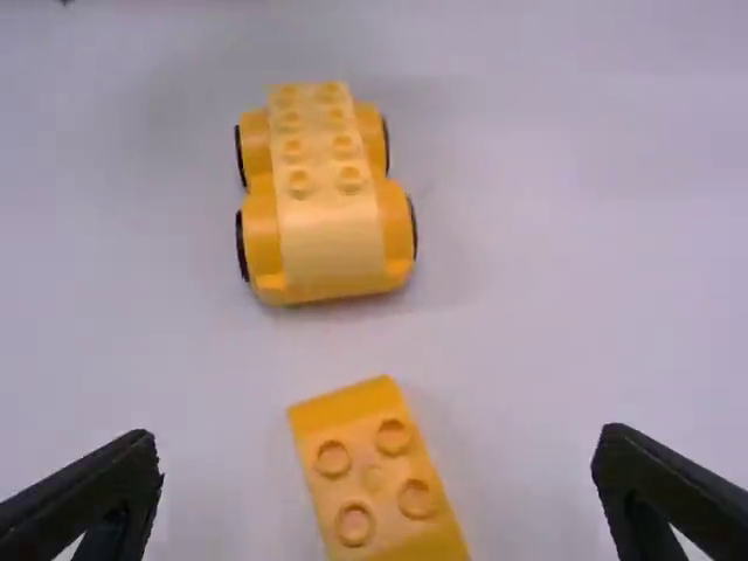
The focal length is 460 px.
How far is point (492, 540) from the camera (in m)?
0.127
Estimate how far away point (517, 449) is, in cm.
14.2
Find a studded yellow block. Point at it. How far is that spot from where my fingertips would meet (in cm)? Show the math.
Where the fingertips would meet: pixel (378, 453), depth ≈ 9.5 cm
Studded yellow block: pixel (382, 507), depth ≈ 11.1 cm
Ahead = object depth - fingertip depth = 11.1 - 9.5 = 1.6 cm
Right of the fingertips ≈ 0.1 cm
Down from the fingertips ≈ 1.9 cm
Straight-line distance = sqrt(ahead^2 + right^2 + down^2) = sqrt(1.6^2 + 0.1^2 + 1.9^2) = 2.5 cm
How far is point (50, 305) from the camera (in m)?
0.164
